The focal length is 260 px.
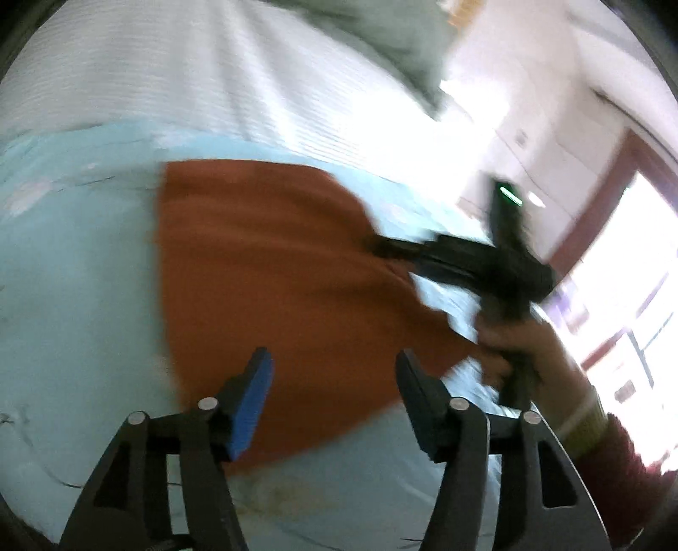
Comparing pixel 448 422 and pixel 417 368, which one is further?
pixel 417 368

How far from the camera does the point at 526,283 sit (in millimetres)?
169

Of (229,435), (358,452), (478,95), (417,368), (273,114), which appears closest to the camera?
(229,435)

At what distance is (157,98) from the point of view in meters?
0.26

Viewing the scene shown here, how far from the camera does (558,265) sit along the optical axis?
1.36m

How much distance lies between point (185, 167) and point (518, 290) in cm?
37.8

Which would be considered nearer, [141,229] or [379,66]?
[141,229]

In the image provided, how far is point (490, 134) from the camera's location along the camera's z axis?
2.793ft

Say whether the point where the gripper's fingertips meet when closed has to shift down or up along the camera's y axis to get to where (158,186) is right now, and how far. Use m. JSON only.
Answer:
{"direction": "up", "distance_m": 0.152}

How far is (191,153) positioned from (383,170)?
42.5 cm

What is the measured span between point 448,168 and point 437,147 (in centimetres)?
10.8

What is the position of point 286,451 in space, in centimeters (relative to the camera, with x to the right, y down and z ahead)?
(-3.3, 11.4, 15.2)

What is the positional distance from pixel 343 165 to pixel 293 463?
1.681ft

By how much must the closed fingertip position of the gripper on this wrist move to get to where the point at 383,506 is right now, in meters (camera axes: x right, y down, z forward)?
(0.037, 0.131, 0.013)

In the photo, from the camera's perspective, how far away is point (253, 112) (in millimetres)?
360

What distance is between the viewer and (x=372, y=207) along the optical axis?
0.43m

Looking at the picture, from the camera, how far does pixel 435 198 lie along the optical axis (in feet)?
2.29

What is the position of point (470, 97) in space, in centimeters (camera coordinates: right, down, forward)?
(47.7, -65.7, 66.0)

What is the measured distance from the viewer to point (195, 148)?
1.031 feet

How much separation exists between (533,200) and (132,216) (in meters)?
2.03

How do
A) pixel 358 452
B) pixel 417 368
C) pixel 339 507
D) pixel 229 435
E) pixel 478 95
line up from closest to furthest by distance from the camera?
pixel 229 435 → pixel 417 368 → pixel 339 507 → pixel 358 452 → pixel 478 95

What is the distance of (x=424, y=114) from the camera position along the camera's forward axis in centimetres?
52.4

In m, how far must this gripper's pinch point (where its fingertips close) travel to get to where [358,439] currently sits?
0.10

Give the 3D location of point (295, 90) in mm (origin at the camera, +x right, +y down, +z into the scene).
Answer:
(-67, -337, 363)

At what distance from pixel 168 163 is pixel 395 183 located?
0.49 m

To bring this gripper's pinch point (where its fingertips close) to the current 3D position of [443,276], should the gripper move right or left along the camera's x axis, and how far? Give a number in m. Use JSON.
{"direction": "right", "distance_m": 0.096}

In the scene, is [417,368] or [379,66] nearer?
[417,368]
